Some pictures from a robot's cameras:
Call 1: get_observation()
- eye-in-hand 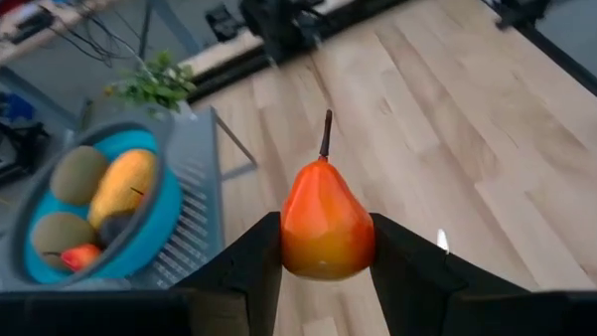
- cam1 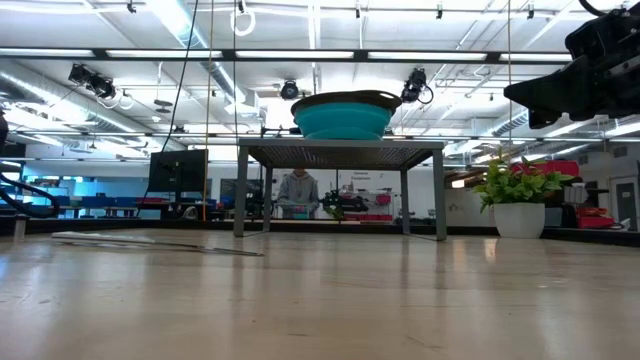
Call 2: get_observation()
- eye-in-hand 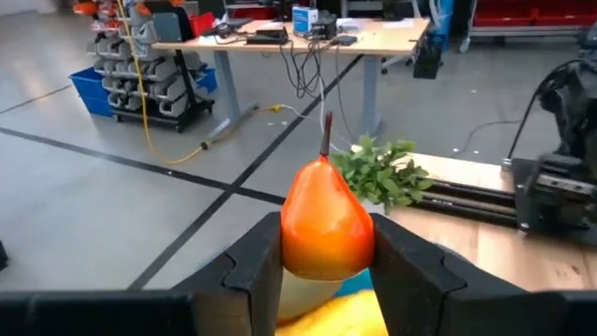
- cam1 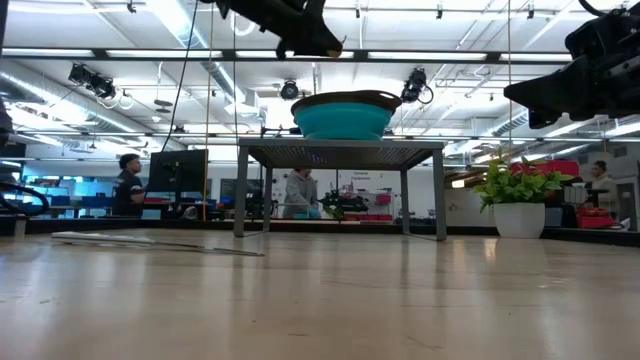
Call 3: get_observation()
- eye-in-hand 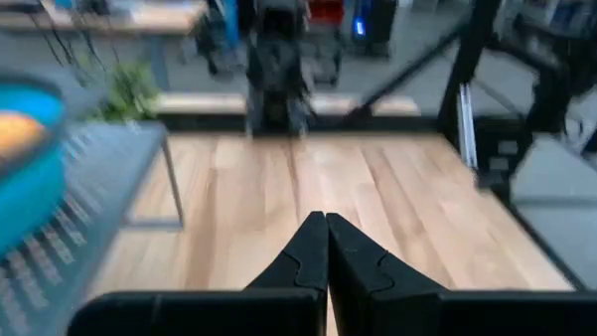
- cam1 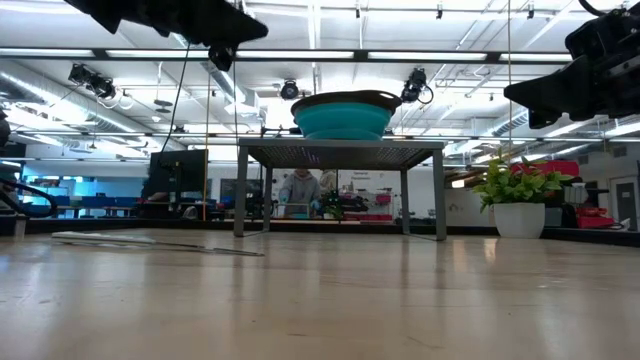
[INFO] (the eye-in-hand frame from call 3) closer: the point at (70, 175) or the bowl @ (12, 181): the bowl @ (12, 181)
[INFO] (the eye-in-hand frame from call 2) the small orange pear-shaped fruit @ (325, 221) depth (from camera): 9.1 cm
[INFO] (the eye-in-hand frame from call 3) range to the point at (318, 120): 67.7 cm
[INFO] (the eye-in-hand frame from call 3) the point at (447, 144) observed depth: 66.8 cm
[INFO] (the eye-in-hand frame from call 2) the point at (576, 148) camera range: 43.9 cm
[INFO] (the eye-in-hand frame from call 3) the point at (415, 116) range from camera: 72.7 cm
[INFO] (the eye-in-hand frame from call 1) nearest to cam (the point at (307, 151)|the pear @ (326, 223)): the pear @ (326, 223)
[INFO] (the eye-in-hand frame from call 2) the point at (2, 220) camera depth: 204.3 cm
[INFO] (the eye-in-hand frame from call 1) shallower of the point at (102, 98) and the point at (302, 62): the point at (302, 62)
